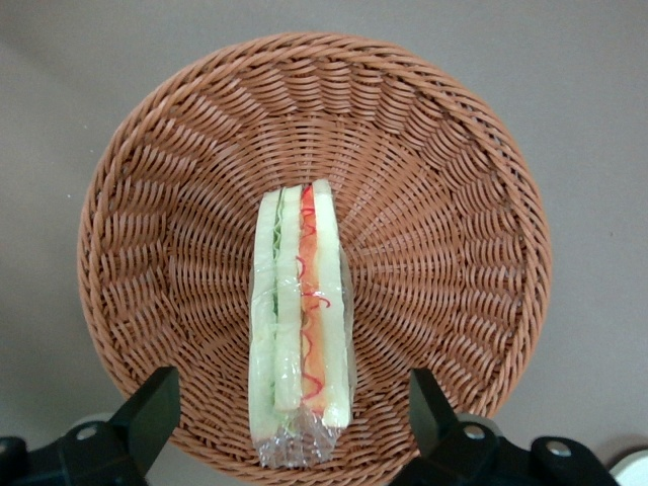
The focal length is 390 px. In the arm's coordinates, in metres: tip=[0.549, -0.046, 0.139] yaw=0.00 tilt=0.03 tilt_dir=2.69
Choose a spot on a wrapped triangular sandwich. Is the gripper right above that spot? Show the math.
Wrapped triangular sandwich: at (301, 315)
Going straight down, the gripper lands at: (303, 346)
Offset right in the picture ~ -0.002 m
Offset up in the picture ~ 0.012 m
Picture right, in the arm's axes = (cos(yaw), sin(yaw)) = (cos(0.00), sin(0.00)) = (1.000, 0.000)
Picture up, in the arm's axes = (-sin(yaw), cos(yaw)) = (0.000, 1.000)
Move = offset right * picture right + offset up * picture up = -0.002 * (1.000, 0.000) + 0.012 * (0.000, 1.000) = (-0.002, 0.012) m
New position = tip + move = (0.549, -0.046) + (-0.002, 0.012) = (0.547, -0.034) m
Length of the move = sqrt((-0.002)**2 + 0.012**2) = 0.012 m
Lined up (within 0.02 m)? 0.012 < 0.02, so yes
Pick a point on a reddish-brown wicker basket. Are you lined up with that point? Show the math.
Reddish-brown wicker basket: at (435, 182)
Going straight down, the gripper lands at: (303, 346)
Offset right in the picture ~ 0.086 m
Offset up in the picture ~ 0.079 m
Picture right, in the arm's axes = (cos(yaw), sin(yaw)) = (cos(0.00), sin(0.00)) = (1.000, 0.000)
Picture up, in the arm's axes = (-sin(yaw), cos(yaw)) = (0.000, 1.000)
Move = offset right * picture right + offset up * picture up = 0.086 * (1.000, 0.000) + 0.079 * (0.000, 1.000) = (0.086, 0.079) m
New position = tip + move = (0.549, -0.046) + (0.086, 0.079) = (0.635, 0.033) m
Length of the move = sqrt(0.086**2 + 0.079**2) = 0.117 m
Lined up (within 0.02 m)? 0.117 >= 0.02, so no
